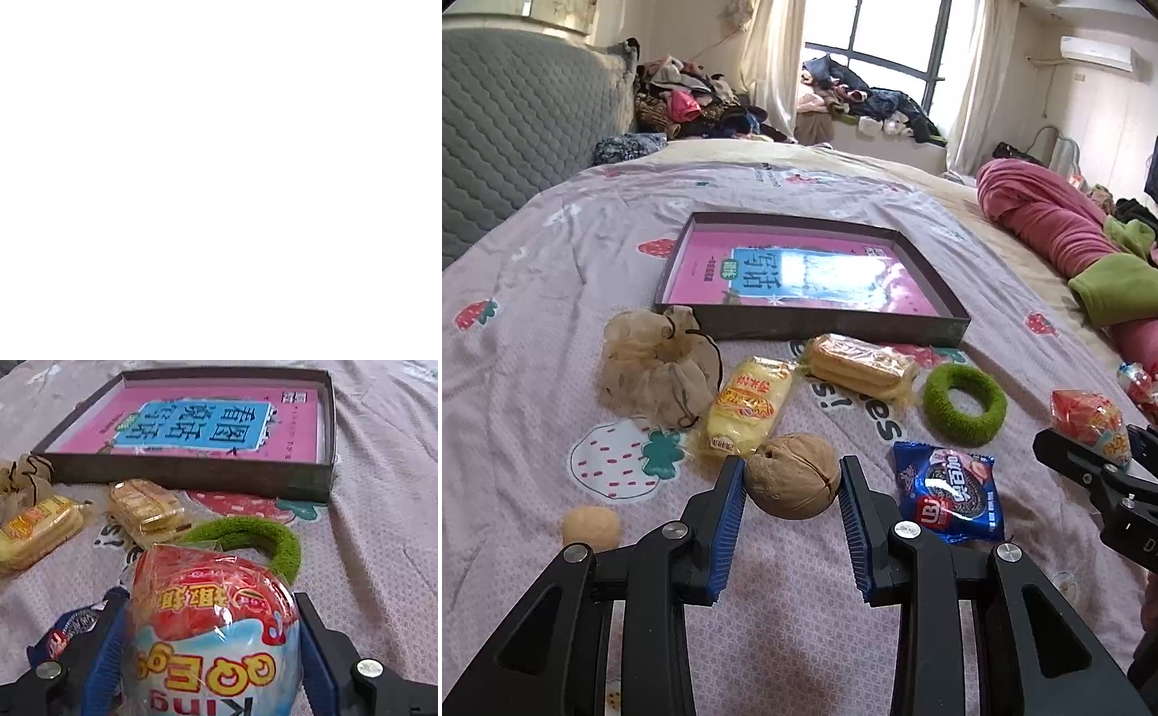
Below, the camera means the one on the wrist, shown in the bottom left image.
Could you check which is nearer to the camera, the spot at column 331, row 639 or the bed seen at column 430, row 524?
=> The spot at column 331, row 639
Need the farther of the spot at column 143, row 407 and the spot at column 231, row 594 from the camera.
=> The spot at column 143, row 407
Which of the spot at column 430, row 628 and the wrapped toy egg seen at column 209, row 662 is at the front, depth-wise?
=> The wrapped toy egg seen at column 209, row 662
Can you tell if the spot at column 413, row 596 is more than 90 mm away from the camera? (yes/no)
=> Yes
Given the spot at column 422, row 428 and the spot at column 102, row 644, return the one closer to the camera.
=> The spot at column 102, row 644
